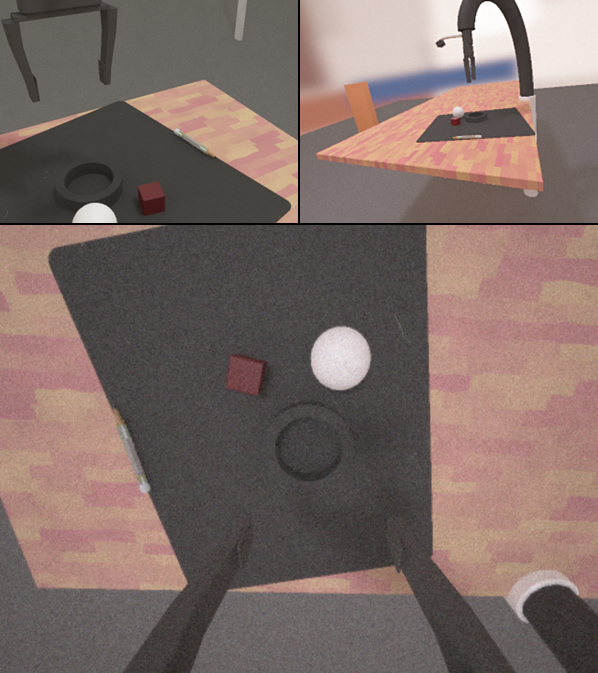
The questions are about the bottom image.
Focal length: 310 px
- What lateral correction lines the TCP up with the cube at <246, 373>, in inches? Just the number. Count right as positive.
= -2.9
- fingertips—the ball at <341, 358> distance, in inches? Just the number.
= 6.2
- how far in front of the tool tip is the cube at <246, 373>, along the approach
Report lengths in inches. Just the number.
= 5.9
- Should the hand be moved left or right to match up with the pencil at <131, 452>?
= left
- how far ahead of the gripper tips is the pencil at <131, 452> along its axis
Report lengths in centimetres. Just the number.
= 16.4
